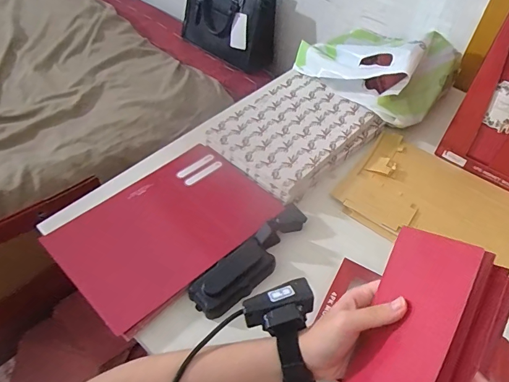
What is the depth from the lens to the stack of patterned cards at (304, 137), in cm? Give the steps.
Edge pixels: (205, 143), (382, 123)
Actual size across the view ~ 29.8 cm
Size in pixels = sqrt((382 - 205)**2 + (143 - 123)**2) = 178 px
Focal length ~ 380 px
Depth = focal length * actual size / size in pixels = 380 * 29.8 / 178 = 63.6 cm
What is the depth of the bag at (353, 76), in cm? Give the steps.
Edge pixels: (293, 66), (458, 66)
Actual size across the view ~ 29.8 cm
Size in pixels = 458 - 293 = 165 px
Depth = focal length * actual size / size in pixels = 380 * 29.8 / 165 = 68.6 cm
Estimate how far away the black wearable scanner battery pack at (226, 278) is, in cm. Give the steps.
Edge pixels: (195, 308), (267, 251)
Actual size across the view ~ 11.2 cm
Size in pixels = sqrt((267 - 195)**2 + (308 - 251)**2) = 92 px
Depth = focal length * actual size / size in pixels = 380 * 11.2 / 92 = 46.3 cm
